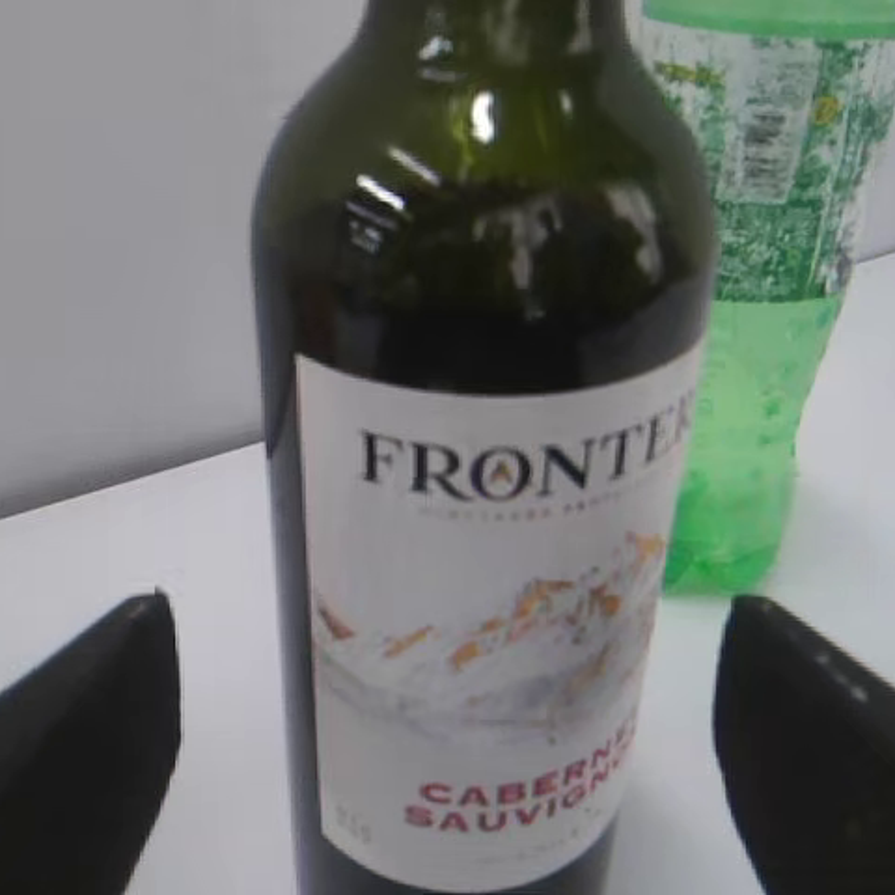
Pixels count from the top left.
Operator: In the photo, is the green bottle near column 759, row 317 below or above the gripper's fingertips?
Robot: above
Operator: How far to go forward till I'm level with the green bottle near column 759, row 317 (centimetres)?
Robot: 11.1 centimetres
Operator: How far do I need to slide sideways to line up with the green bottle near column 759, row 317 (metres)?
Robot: right 0.075 metres
